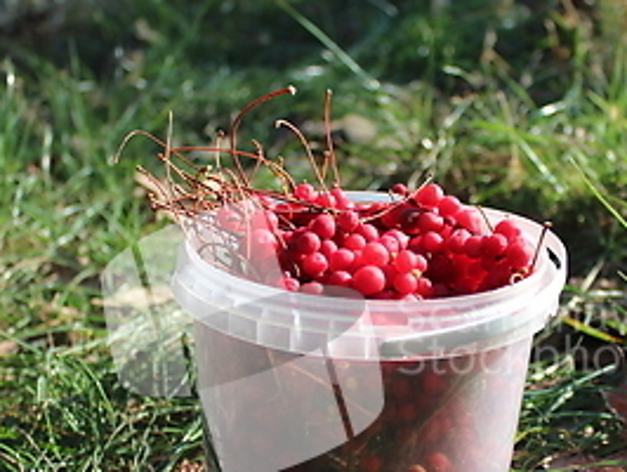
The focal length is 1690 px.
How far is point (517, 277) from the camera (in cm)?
58.5
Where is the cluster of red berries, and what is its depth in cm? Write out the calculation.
Position in the image: (385, 244)
Edge pixels: (248, 237), (531, 253)
Size in pixels = √((531 − 248)² + (253 − 237)²) = 283 px
Real size ≈ 9.8 cm
Distance = focal length × real size / size in pixels = 1690 × 9.8 / 283 = 58.5 cm
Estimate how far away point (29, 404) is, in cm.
73.5
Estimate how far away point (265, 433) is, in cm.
57.8
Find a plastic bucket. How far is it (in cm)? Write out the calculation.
Position in the image: (366, 411)
Edge pixels: (206, 416), (522, 397)
Size in pixels = √((522 − 206)² + (416 − 397)²) = 317 px
Real size ≈ 10.8 cm
Distance = focal length × real size / size in pixels = 1690 × 10.8 / 317 = 57.6 cm
